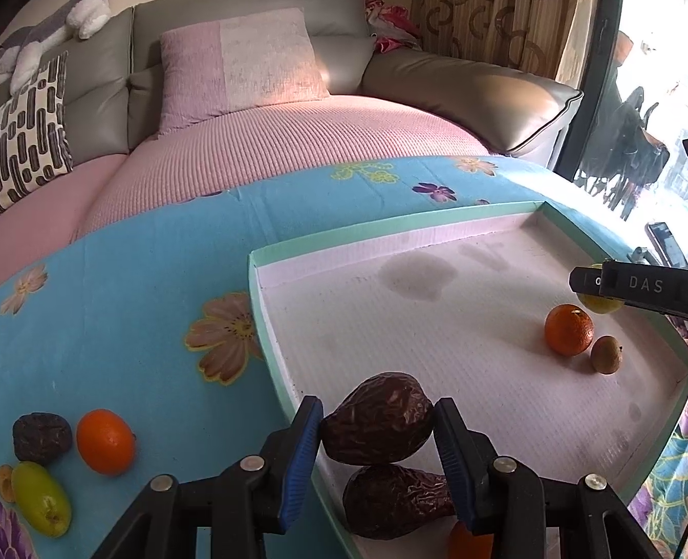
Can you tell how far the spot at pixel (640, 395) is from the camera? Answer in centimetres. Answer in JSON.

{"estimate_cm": 13.9}

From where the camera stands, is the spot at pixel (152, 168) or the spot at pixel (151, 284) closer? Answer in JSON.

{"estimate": "spot at pixel (151, 284)"}

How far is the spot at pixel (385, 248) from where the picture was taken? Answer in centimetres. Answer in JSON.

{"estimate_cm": 23.1}

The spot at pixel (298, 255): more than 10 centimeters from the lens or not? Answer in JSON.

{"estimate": true}

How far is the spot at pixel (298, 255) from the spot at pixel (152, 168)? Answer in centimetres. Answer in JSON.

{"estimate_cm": 38.2}

